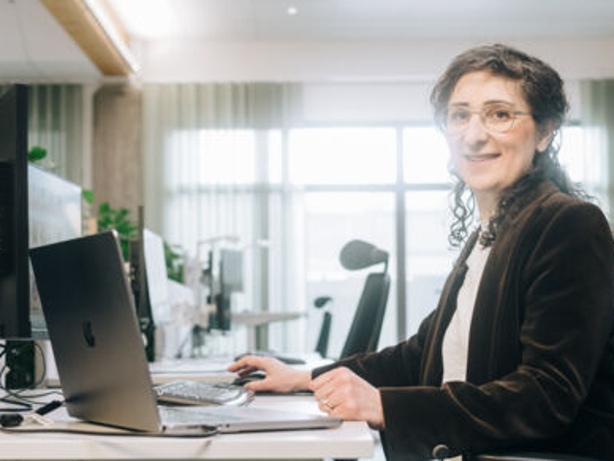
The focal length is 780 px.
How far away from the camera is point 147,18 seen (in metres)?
5.93

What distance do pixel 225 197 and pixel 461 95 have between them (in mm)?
5087

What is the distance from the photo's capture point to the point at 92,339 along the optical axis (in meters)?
0.87

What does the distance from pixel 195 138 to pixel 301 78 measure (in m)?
0.99

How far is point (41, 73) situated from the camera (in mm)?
6100

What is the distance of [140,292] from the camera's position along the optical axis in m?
2.24

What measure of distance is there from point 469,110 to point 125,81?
216 inches

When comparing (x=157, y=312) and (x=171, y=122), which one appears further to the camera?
(x=171, y=122)

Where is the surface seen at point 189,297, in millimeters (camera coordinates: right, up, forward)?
(-541, -307, 3552)

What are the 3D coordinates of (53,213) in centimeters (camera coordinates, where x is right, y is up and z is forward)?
(-55, 4, 168)

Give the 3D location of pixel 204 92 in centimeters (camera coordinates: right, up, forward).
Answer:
(-82, 110, 630)

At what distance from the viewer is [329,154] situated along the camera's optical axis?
21.2 feet

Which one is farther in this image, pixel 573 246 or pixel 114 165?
pixel 114 165

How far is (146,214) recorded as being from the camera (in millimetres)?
6169

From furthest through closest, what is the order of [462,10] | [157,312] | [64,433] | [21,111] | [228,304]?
[462,10] > [228,304] > [157,312] > [21,111] > [64,433]

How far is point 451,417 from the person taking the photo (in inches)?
35.9

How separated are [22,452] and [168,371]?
125cm

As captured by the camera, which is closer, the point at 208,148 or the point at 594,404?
the point at 594,404

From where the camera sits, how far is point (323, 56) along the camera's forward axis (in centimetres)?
638

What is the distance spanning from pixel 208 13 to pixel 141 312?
3957 millimetres

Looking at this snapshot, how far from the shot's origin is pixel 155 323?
2.51 meters

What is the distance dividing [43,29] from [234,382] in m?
4.94

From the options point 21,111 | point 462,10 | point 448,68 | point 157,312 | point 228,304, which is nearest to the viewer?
point 21,111
